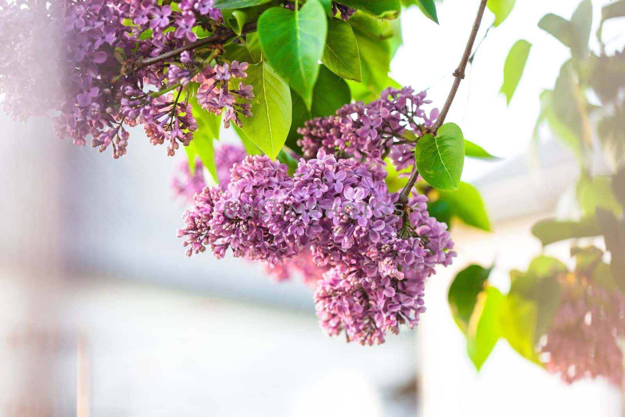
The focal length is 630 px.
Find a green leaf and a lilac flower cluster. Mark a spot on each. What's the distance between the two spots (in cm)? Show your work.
Green leaf: at (267, 109), depth ≈ 42.2 cm
Lilac flower cluster: at (329, 237), depth ≈ 38.6 cm
Offset in the image plane ≈ 9.3 cm
Depth offset = 42.2 - 38.6 = 3.6 cm
Straight-line distance = sqrt(offset in the image plane^2 + depth offset^2) = sqrt(9.3^2 + 3.6^2) = 10.0 cm
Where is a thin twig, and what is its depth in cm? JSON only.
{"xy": [208, 40], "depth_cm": 37.9}
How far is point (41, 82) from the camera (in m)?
0.37
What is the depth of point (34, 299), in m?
0.53
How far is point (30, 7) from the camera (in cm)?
36.8
